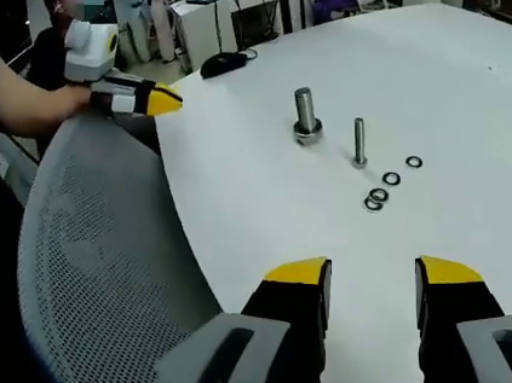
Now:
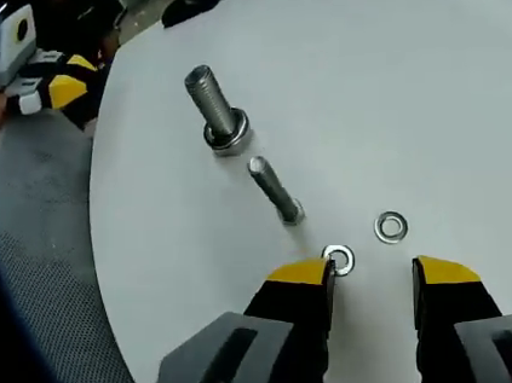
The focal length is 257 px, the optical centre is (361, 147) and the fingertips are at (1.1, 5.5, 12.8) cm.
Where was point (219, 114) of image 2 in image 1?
[308, 115]
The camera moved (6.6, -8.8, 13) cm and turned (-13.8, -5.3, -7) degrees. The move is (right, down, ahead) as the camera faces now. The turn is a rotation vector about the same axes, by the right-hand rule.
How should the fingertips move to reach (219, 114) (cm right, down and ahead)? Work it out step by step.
Match in image 1: (308, 115)
Lens distortion: too large to triangulate
Depth by eye ~ 14.6 cm
Right of the camera ~ -9.1 cm
Down from the camera ~ -2.2 cm
From the fingertips = (right, down, depth) - fingertips = (-9.1, -2.2, 14.6) - (1.1, 5.5, 12.8) = (-10.2, -7.7, 1.8) cm
If I closed now, would that point be between the fingertips? no
